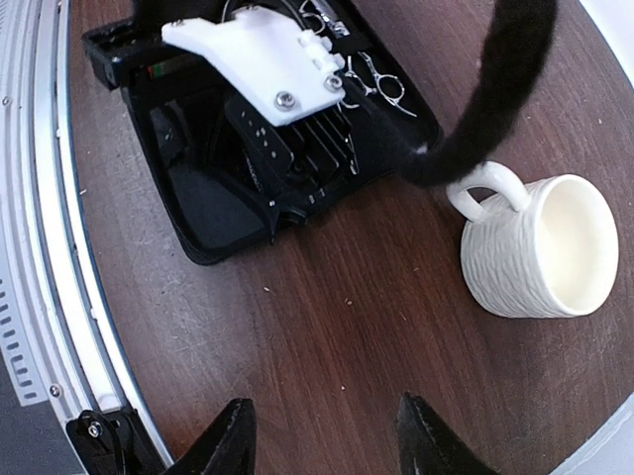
Which has the larger distance to the camera, the point at (276,247) or the point at (143,108)? Reply in plain English. Between the point at (143,108) and the point at (276,247), the one that lies farther from the camera is the point at (276,247).
Estimate how far from the lens the point at (532,198) is. Reply in plain English. In camera coordinates, the point at (532,198) has a depth of 17.6 cm.
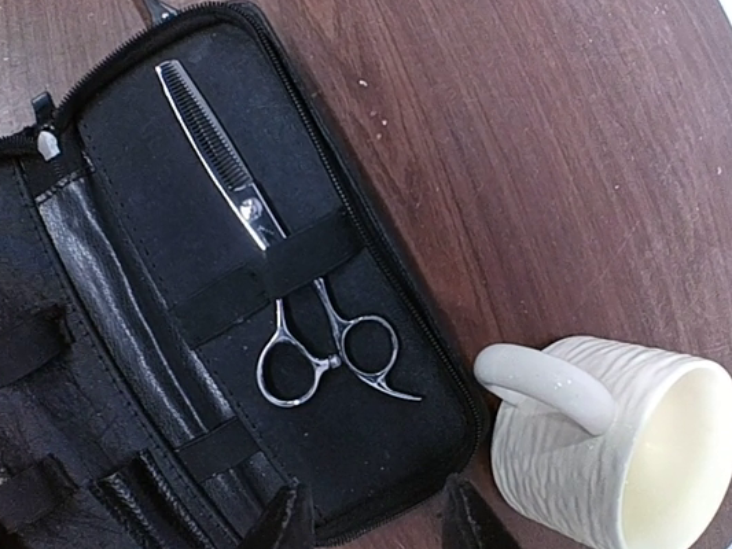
Estimate how far from the lens the point at (585,14) is. Reply in plain English. In camera coordinates, the point at (585,14) has a depth of 25.4 cm.
